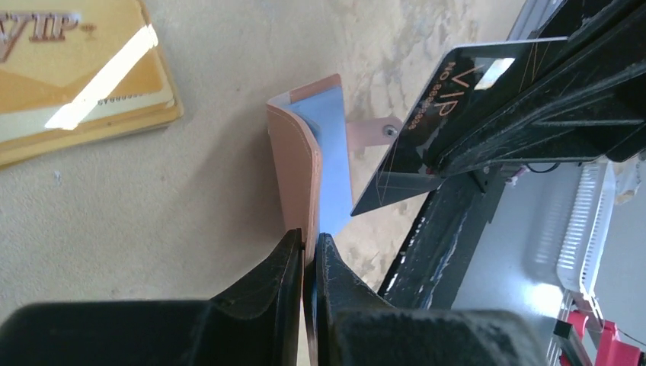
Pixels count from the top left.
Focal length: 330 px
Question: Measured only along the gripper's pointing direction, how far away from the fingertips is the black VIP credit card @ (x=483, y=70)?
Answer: ~11 mm

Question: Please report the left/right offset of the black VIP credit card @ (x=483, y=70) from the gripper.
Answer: right by 55 mm

